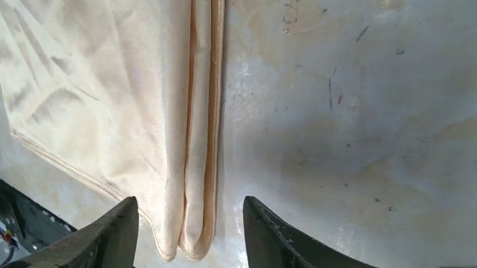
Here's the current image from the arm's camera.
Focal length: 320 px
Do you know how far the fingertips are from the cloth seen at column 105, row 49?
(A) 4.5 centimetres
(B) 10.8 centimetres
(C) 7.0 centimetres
B

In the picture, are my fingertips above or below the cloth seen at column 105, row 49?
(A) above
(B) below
B

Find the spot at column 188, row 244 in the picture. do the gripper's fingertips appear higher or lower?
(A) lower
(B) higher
B

